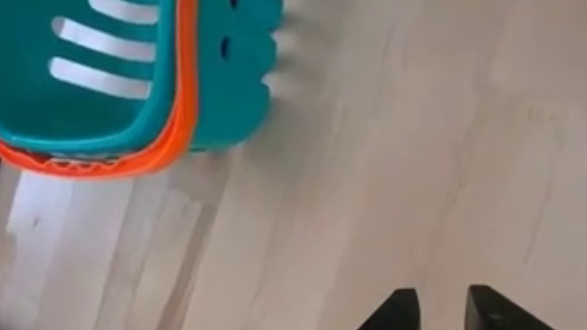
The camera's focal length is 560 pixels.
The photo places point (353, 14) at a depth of 12.6 inches.
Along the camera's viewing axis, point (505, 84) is 10.3 inches out.
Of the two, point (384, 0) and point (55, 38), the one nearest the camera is point (384, 0).
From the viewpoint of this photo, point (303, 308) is 12.1 inches away.
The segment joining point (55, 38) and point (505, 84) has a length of 10.5 inches.
